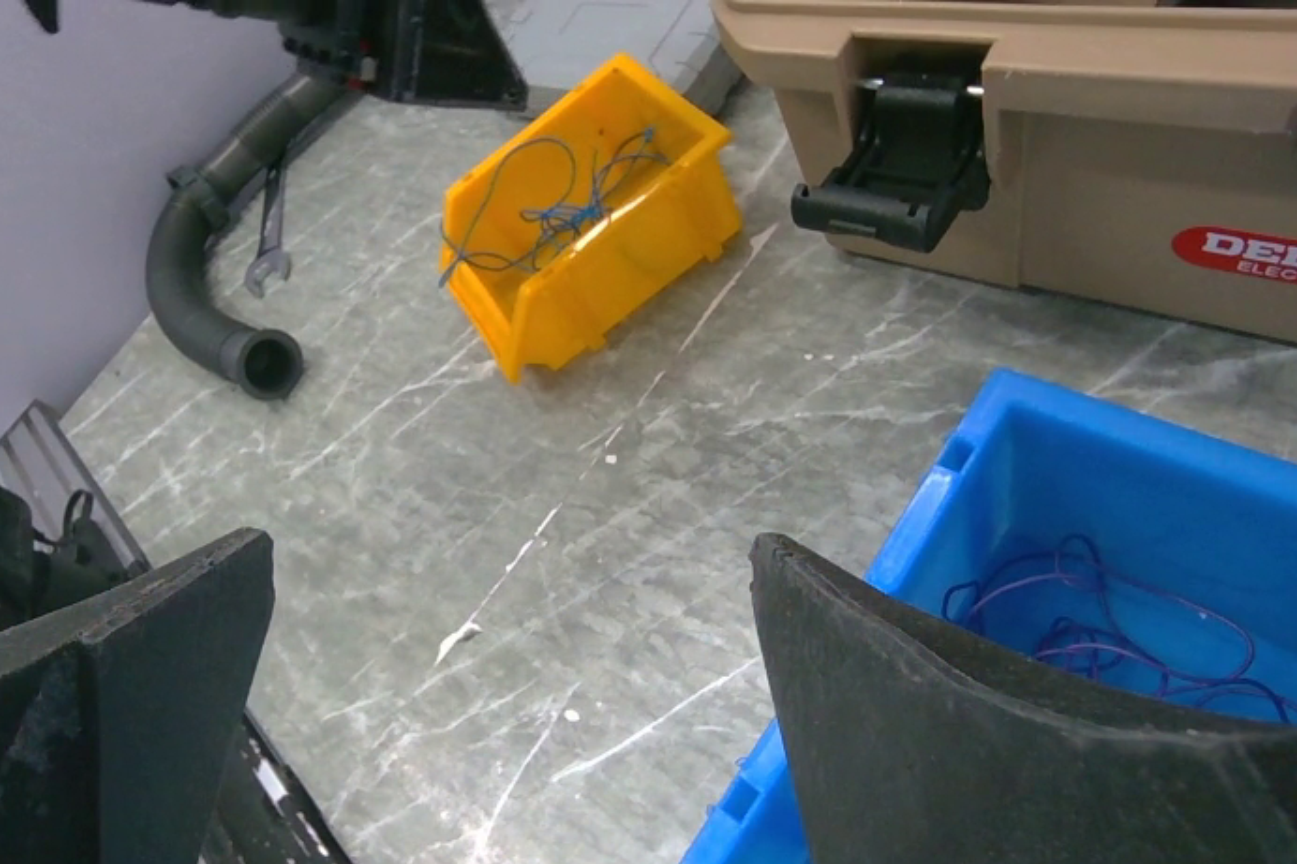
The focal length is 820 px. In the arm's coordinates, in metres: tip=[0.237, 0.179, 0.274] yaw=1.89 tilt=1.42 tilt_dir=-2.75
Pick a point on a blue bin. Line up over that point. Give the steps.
Blue bin: pixel (1194, 510)
Going straight down, the gripper lands at: (792, 767)
Offset right in the picture ≈ 0.152 m
Offset up in the picture ≈ 0.055 m
Picture right, in the arm's axes = (cos(yaw), sin(yaw)) = (cos(1.89), sin(1.89)) = (-0.314, 0.949)
Picture up, in the arm's axes = (-sin(yaw), cos(yaw)) = (-0.949, -0.314)
Move = offset right × picture right + offset up × picture up = 0.152 × (-0.314, 0.949) + 0.055 × (-0.949, -0.314) = (-0.100, 0.127) m
Target = tip + move = (0.237, 0.179) + (-0.100, 0.127) = (0.137, 0.306) m
Length of the move = √((-0.100)² + 0.127²) = 0.162 m
Lined up before the move (within 0.02 m)? 0.162 ≥ 0.02, so no
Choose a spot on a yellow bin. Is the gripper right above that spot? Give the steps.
Yellow bin: pixel (544, 304)
Going straight down, the gripper lands at: (792, 767)
Offset right in the picture ≈ -0.089 m
Offset up in the picture ≈ 0.242 m
Picture right, in the arm's axes = (cos(yaw), sin(yaw)) = (cos(1.89), sin(1.89)) = (-0.314, 0.949)
Picture up, in the arm's axes = (-sin(yaw), cos(yaw)) = (-0.949, -0.314)
Move = offset right × picture right + offset up × picture up = -0.089 × (-0.314, 0.949) + 0.242 × (-0.949, -0.314) = (-0.202, -0.160) m
Target = tip + move = (0.237, 0.179) + (-0.202, -0.160) = (0.035, 0.019) m
Length of the move = √((-0.202)² + (-0.160)²) = 0.258 m
Lined up (within 0.02 m)? 0.258 ≥ 0.02, so no
